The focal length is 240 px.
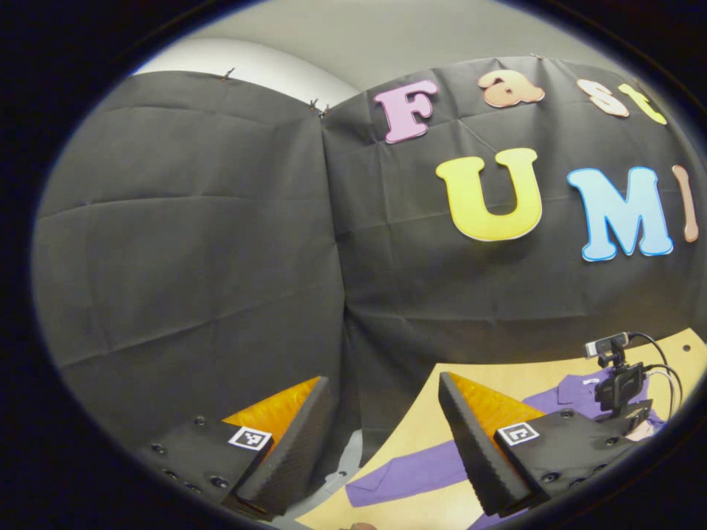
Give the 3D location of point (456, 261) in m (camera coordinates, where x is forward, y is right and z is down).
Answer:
(0.781, 0.367, -0.015)

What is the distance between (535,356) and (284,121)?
168.7cm

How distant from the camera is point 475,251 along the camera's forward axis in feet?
2.414

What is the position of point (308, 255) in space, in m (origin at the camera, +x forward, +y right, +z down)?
(1.038, -0.203, -0.051)

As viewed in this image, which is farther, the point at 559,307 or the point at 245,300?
the point at 245,300

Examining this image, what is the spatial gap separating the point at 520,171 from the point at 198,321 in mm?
1236

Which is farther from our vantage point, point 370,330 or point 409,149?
point 370,330

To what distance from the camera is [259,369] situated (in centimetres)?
75.1

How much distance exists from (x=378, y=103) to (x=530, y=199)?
928 millimetres

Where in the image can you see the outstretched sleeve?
(410, 475)

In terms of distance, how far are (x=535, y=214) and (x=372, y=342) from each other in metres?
0.916

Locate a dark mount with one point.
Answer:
(617,378)

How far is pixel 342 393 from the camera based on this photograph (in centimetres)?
103.5

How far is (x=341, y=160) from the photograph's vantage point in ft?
3.675

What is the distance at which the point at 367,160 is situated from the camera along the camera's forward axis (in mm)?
1021

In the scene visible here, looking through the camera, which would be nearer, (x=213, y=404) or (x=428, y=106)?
(x=213, y=404)

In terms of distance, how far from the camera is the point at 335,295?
110.3 centimetres

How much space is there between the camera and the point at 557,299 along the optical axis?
536 millimetres

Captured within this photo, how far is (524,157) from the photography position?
1.911ft
